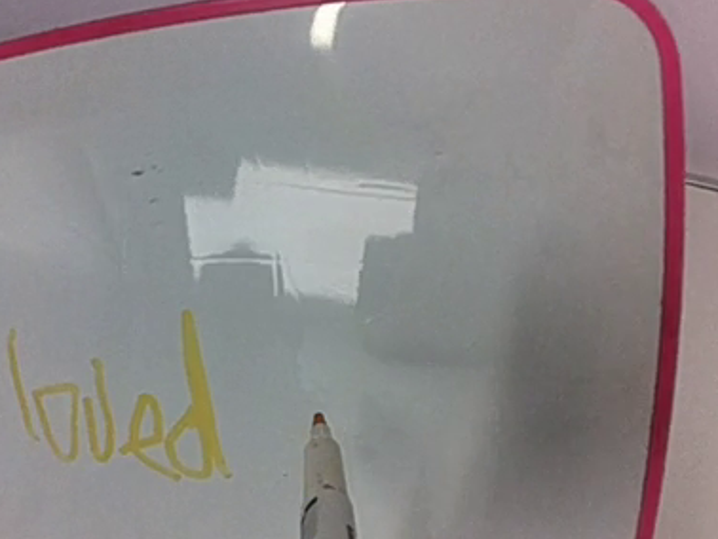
The white marker at pixel column 325, row 509 appears at a camera distance of 11.2 centimetres.
Measured from the camera, pixel column 616, row 462 is 20.3 centimetres away.
From the lens, pixel column 249, row 186 is about 18.6 centimetres away.
Pixel column 593, row 331 sits 19.2 centimetres from the camera.
Pixel column 124, row 169 lies at roughly 18.7 centimetres from the camera.
In camera coordinates, pixel column 244, row 211 has a depth of 18.8 centimetres.
